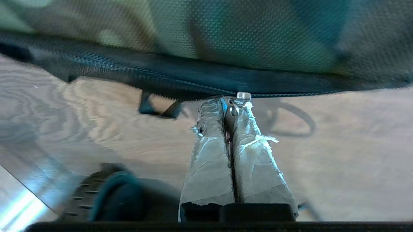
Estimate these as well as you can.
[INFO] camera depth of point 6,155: 49.8 centimetres
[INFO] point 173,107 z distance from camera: 28.5 centimetres
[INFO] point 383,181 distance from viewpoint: 28.2 centimetres
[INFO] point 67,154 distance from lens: 43.1 centimetres
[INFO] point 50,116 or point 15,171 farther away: point 15,171
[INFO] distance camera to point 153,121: 31.5 centimetres
